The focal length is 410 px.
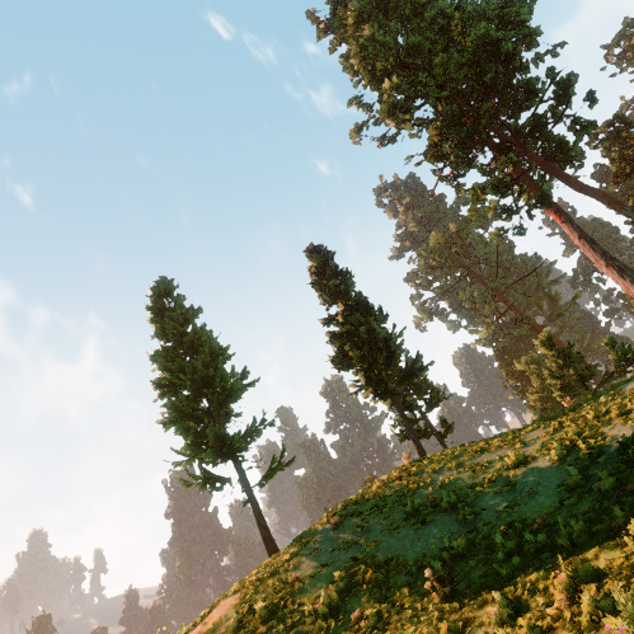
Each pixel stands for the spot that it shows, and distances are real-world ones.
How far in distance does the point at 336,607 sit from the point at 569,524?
638 cm

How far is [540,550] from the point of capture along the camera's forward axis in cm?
802

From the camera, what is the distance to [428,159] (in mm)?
27924

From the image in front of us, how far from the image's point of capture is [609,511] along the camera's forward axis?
24.1ft

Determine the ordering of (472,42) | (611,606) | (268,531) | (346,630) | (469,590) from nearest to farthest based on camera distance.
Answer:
1. (611,606)
2. (469,590)
3. (346,630)
4. (268,531)
5. (472,42)

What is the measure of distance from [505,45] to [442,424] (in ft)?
81.5

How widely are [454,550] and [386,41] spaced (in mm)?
32597

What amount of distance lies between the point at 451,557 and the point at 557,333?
239 ft

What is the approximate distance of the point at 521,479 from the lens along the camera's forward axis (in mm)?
11560

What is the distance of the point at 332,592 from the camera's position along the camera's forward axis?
10734 mm

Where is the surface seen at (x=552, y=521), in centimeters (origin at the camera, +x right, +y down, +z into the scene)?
(520, 453, 872)

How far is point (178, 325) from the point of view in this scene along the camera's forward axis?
72.4 feet

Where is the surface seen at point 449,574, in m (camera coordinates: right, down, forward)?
(3.18, 6.21, 9.55)

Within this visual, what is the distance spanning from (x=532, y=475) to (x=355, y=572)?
5.87m

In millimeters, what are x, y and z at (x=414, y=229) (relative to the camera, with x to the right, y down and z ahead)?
(17193, -15309, 70880)

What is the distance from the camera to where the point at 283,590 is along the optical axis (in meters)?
12.4

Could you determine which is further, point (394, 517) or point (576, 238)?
point (576, 238)

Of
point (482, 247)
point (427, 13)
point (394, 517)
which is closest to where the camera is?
point (394, 517)

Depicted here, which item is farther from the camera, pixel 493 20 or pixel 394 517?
pixel 493 20

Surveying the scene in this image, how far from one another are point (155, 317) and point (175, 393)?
5152 mm

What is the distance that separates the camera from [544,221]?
7783 centimetres

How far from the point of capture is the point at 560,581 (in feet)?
20.5

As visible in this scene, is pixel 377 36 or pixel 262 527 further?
pixel 377 36
